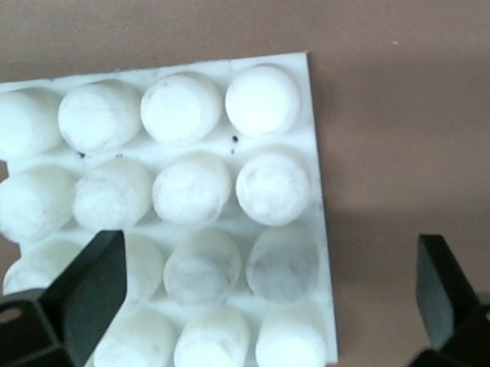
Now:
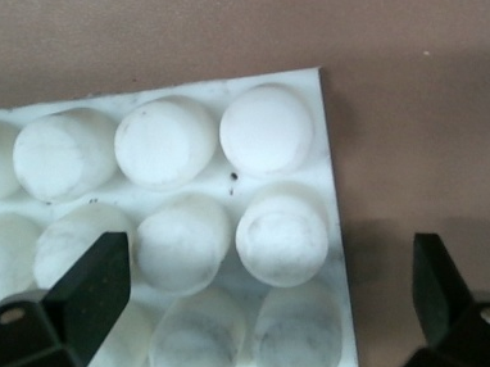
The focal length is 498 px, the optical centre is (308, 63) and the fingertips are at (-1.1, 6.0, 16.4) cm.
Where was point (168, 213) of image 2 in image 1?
[183, 165]
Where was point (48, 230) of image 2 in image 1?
[84, 176]
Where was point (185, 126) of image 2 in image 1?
[198, 96]
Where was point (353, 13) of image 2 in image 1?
[336, 8]
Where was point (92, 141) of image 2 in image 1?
[123, 106]
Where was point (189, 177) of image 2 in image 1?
[200, 136]
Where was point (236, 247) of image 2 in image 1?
[236, 192]
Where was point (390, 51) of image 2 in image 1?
[366, 41]
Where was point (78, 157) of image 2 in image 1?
[111, 118]
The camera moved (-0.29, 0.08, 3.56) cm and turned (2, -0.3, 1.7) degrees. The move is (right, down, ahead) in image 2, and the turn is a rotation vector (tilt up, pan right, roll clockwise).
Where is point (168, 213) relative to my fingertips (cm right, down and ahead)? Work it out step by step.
Match in image 1: (183, 165)
Lens distortion: small
Without the rotation = (183, 165) rotated by (-2, 0.3, -1.7) degrees = (188, 187)
Shift in y = 187 - 213 = -26 px
Pixels from centre = 187 - 63 = 124 px
Depth = (focal length × move down - pixels from centre × move ahead) / shift = (498 × 0.08 - 124 × 3.56) / (-26) = (39.84 - 441.44) / (-26) = -401.6 / (-26) = 15.4 cm
Right of the camera = (x - centre x) × depth / focal length = (168 - 308) × 15.4 / 498 = -4.3 cm
Down from the camera = (y - centre y) × depth / focal length = (213 - 63) × 15.4 / 498 = 4.6 cm
Offset = (right, down, depth) - fingertips = (-4.3, 4.6, 15.4) - (-1.1, 6.0, 16.4) = (-3.2, -1.4, -1.0) cm
Between the fingers? maybe
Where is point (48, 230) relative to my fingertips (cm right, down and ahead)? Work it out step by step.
Match in image 1: (84, 176)
Lens distortion: small
Without the rotation = (84, 176) rotated by (-2, 0.3, -1.7) degrees = (89, 201)
Shift in x = 89 - 48 = 41 px
Pixels from centre = 89 - 308 = -219 px
Depth = (focal length × move right - pixels from centre × move ahead) / shift = (498 × (-0.29) - (-219) × 3.56) / 41 = (-144.42 - (-779.64)) / 41 = 635.22 / 41 = 15.5 cm
Right of the camera = (x - centre x) × depth / focal length = (48 - 308) × 15.5 / 498 = -8.1 cm
Down from the camera = (y - centre y) × depth / focal length = (230 - 63) × 15.5 / 498 = 5.2 cm
Offset = (right, down, depth) - fingertips = (-8.1, 5.2, 15.5) - (-1.1, 6.0, 16.4) = (-7.0, -0.8, -0.9) cm
Between the fingers? no
